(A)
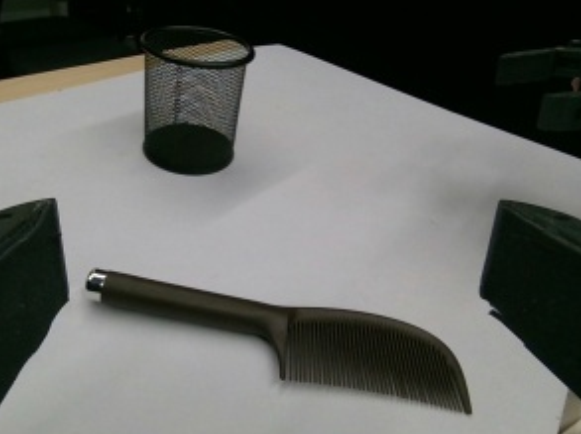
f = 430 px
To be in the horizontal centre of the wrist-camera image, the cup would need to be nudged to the right.
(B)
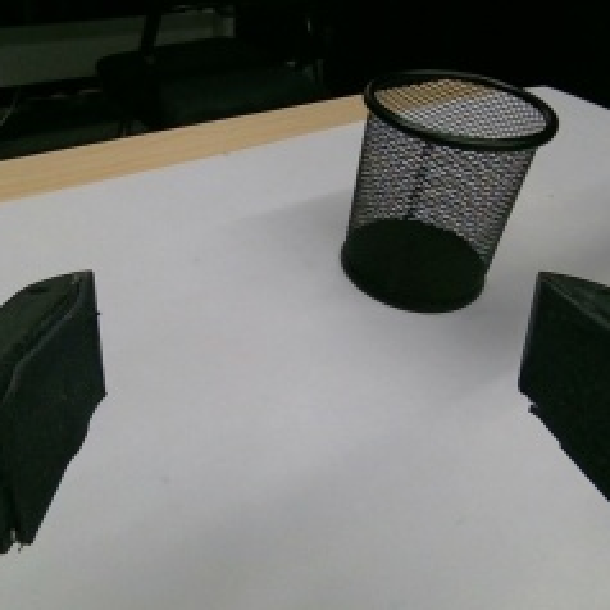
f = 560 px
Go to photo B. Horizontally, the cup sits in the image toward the right.
